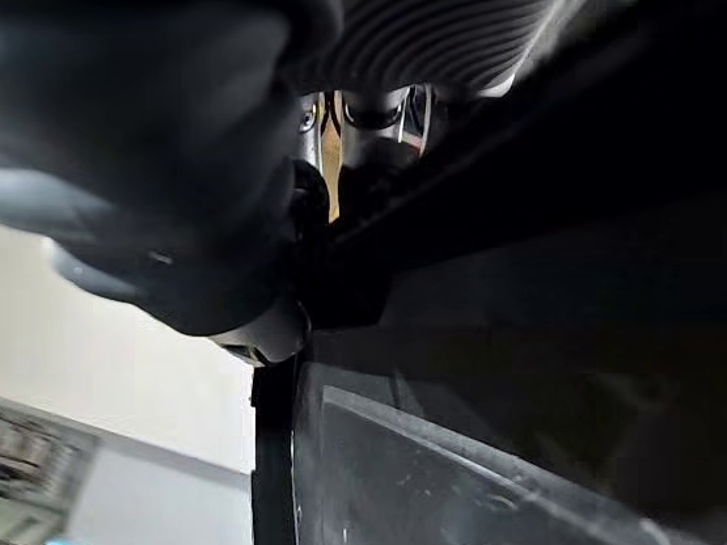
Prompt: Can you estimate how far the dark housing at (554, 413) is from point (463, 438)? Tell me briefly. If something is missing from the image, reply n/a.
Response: ~23 millimeters

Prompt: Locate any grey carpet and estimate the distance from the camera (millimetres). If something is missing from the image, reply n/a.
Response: n/a

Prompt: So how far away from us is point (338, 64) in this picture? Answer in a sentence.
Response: It's about 65 millimeters away.

